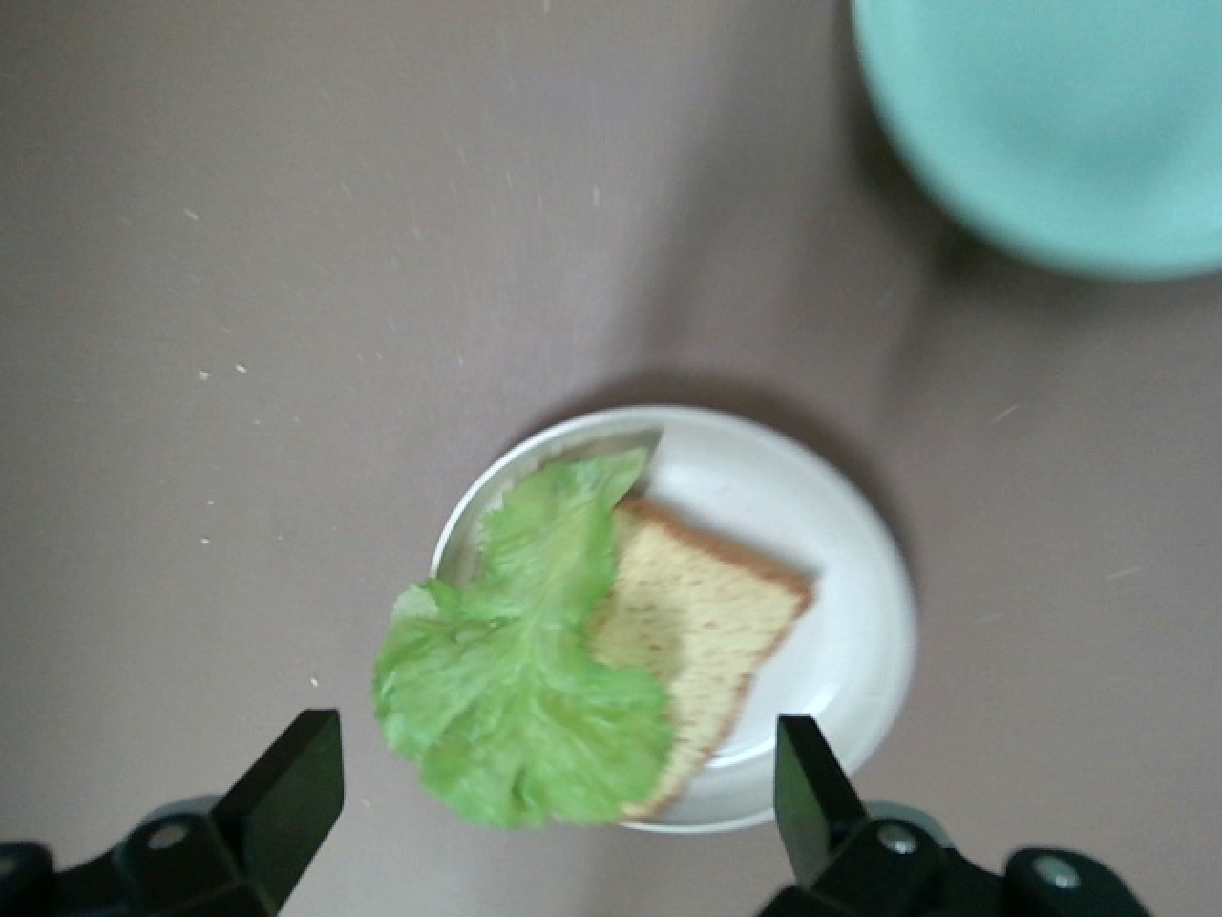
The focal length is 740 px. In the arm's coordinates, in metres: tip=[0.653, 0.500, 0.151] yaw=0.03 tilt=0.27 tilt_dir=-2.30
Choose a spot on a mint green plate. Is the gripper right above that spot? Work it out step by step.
Mint green plate: pixel (1058, 123)
Spot straight below the gripper: (649, 506)
Gap right in the picture ≈ 0.135 m
Gap up in the picture ≈ 0.138 m
Picture right, in the arm's axes = (cos(yaw), sin(yaw)) = (cos(0.03), sin(0.03)) = (1.000, 0.030)
Picture up, in the arm's axes = (-sin(yaw), cos(yaw)) = (-0.030, 1.000)
Move = gap right × picture right + gap up × picture up = 0.135 × (1.000, 0.030) + 0.138 × (-0.030, 1.000) = (0.131, 0.142) m
Goal = tip + move = (0.653, 0.500) + (0.131, 0.142) = (0.784, 0.642) m
Length of the move = √(0.131² + 0.142²) = 0.193 m
Lined up (within 0.02 m)? 0.193 ≥ 0.02, so no
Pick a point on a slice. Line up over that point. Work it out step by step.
Slice: pixel (697, 610)
Spot straight below the gripper: (649, 506)
Gap right in the picture ≈ 0.021 m
Gap up in the picture ≈ -0.043 m
Picture right, in the arm's axes = (cos(yaw), sin(yaw)) = (cos(0.03), sin(0.03)) = (1.000, 0.030)
Picture up, in the arm's axes = (-sin(yaw), cos(yaw)) = (-0.030, 1.000)
Move = gap right × picture right + gap up × picture up = 0.021 × (1.000, 0.030) + (-0.043) × (-0.030, 1.000) = (0.022, -0.042) m
Goal = tip + move = (0.653, 0.500) + (0.022, -0.042) = (0.675, 0.458) m
Length of the move = √(0.022² + (-0.042)²) = 0.047 m
Lined up before moving (within 0.02 m)? 0.047 ≥ 0.02, so no
